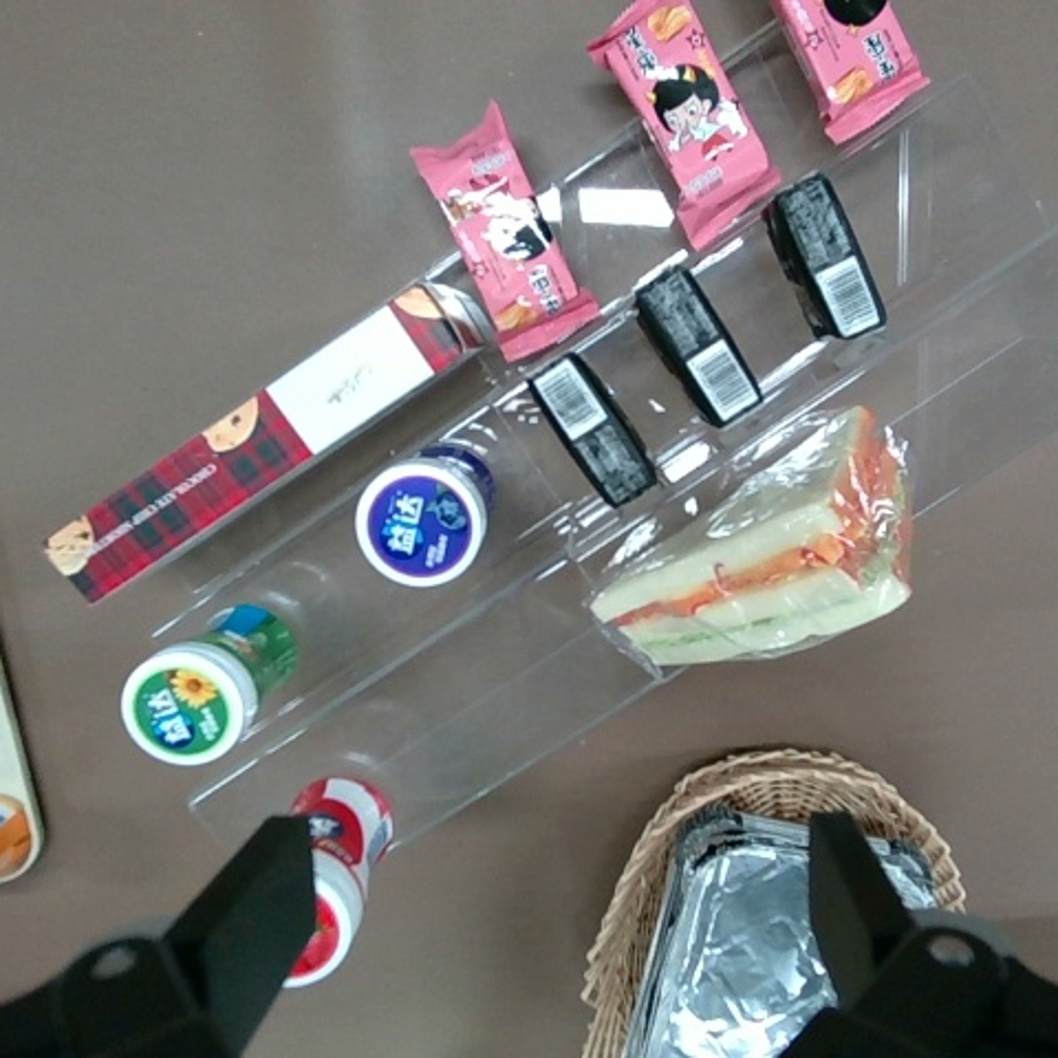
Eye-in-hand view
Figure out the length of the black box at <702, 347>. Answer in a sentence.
Lengthwise, the black box at <702, 347> comes in at around 7.2 centimeters.
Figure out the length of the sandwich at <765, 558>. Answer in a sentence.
Lengthwise, the sandwich at <765, 558> comes in at around 14.2 centimeters.
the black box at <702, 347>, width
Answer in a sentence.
In reality, the black box at <702, 347> is 3.2 centimeters wide.
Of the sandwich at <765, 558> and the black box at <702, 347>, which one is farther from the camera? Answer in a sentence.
Of the black box at <702, 347> and the sandwich at <765, 558>, the one sitting further away is the black box.
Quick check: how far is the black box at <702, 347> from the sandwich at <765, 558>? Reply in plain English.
Straight-line distance, the black box at <702, 347> to the sandwich at <765, 558>: 12.0 centimeters.
